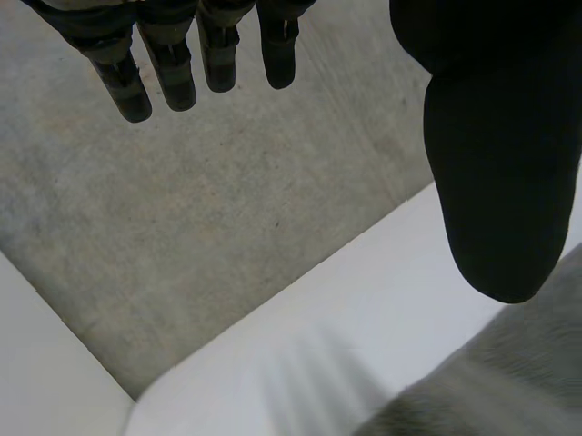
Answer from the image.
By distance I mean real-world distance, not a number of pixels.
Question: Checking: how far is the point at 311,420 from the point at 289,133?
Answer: 427 millimetres

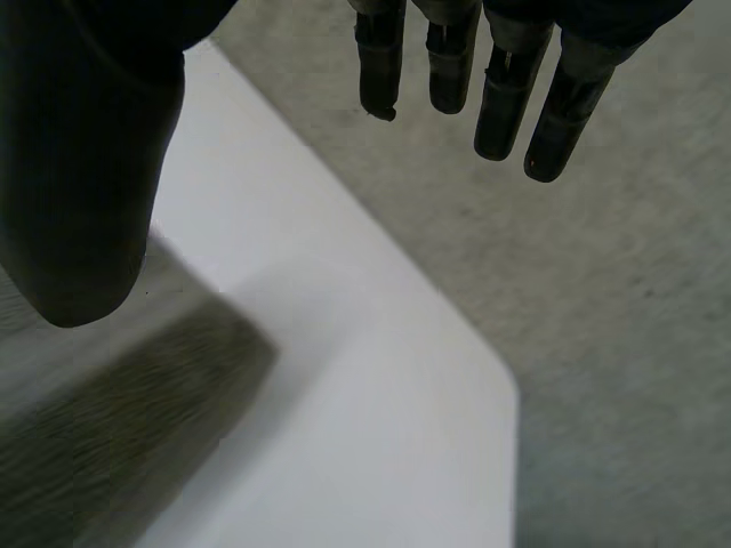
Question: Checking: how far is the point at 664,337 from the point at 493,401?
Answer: 237 millimetres

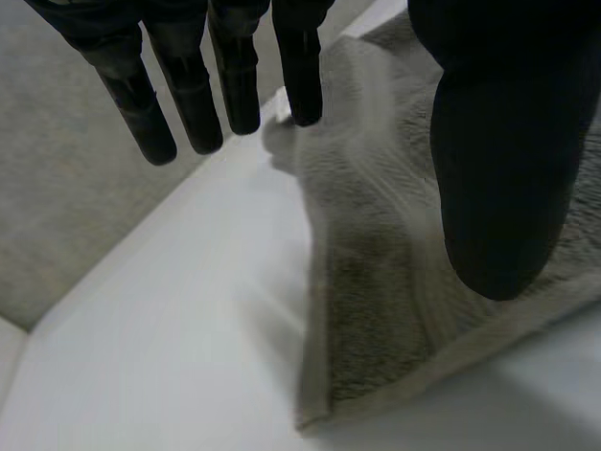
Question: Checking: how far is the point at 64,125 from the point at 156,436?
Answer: 577 millimetres

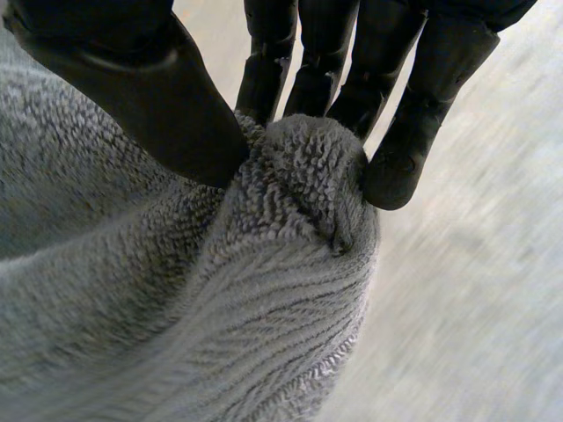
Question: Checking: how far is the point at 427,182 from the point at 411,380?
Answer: 273 millimetres

